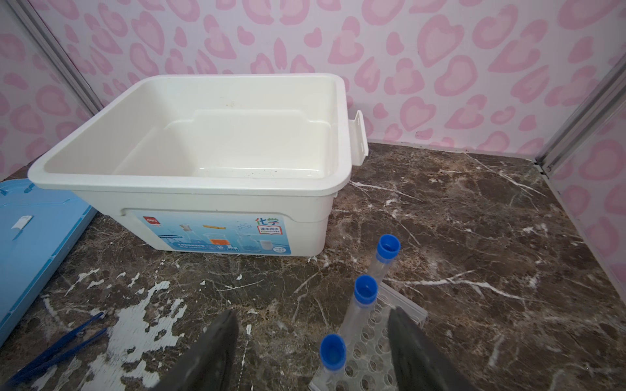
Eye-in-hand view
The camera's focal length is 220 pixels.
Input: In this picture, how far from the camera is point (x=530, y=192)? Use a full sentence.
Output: From the lens, point (x=530, y=192) is about 16.0 inches away.
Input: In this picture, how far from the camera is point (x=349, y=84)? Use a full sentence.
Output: From the lens, point (x=349, y=84) is about 18.8 inches away.
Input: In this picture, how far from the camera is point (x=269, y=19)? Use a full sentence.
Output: From the lens, point (x=269, y=19) is about 16.9 inches away.
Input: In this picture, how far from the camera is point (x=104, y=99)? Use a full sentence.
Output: From the lens, point (x=104, y=99) is about 25.5 inches away.
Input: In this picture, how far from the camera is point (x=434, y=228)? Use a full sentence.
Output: From the lens, point (x=434, y=228) is about 14.3 inches away.
